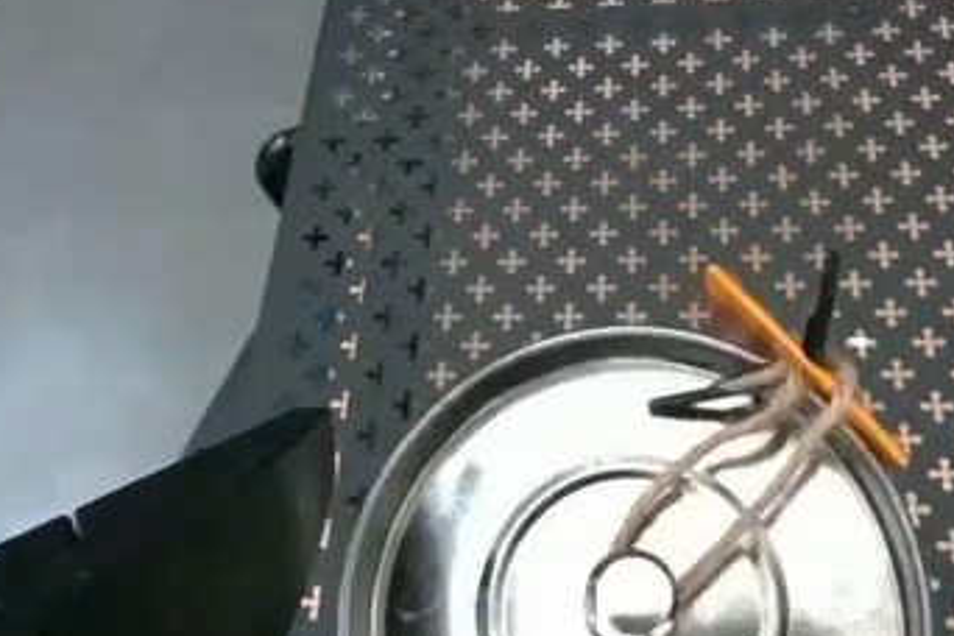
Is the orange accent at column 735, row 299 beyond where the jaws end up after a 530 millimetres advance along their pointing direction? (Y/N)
N.

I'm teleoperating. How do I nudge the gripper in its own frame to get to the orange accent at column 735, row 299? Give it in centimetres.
5.1 centimetres to the right, 6.3 centimetres down, 22.4 centimetres forward.

